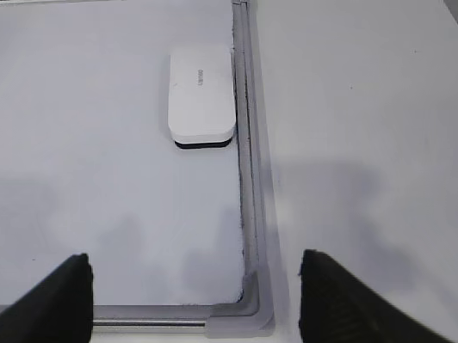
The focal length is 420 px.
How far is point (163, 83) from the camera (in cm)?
45.1
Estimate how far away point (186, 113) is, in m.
0.391
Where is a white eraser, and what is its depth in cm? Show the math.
Pixel: (201, 111)
Edges: (169, 96), (233, 96)
Size in pixels = 233 - 169 = 64 px
Real size ≈ 6.2 cm
Depth = focal length · real size / size in pixels = 420 · 6.2 / 64 = 40.7 cm
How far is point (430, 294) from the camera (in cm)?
30.5
